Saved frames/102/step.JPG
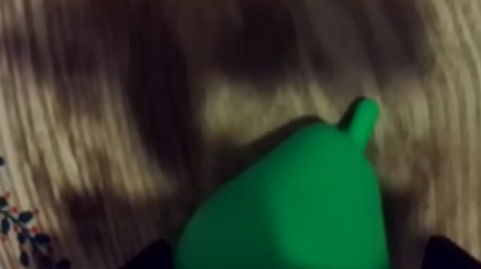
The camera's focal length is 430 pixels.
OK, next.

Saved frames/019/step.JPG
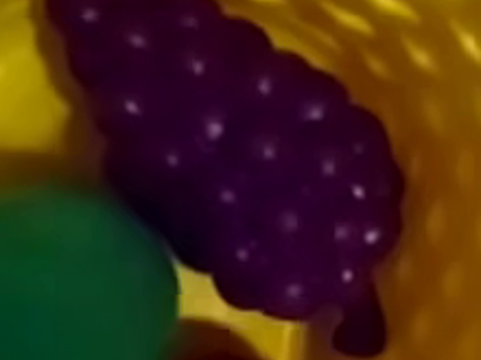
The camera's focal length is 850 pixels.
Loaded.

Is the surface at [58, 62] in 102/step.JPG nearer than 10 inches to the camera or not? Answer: yes
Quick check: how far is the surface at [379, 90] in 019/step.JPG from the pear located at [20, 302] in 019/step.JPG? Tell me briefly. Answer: Roughly 4.6 inches in a straight line.
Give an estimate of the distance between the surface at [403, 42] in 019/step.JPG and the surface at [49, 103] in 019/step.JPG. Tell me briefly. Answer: About 4.2 inches apart.
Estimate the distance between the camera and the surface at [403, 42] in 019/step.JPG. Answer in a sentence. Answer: The depth is 8.8 inches.
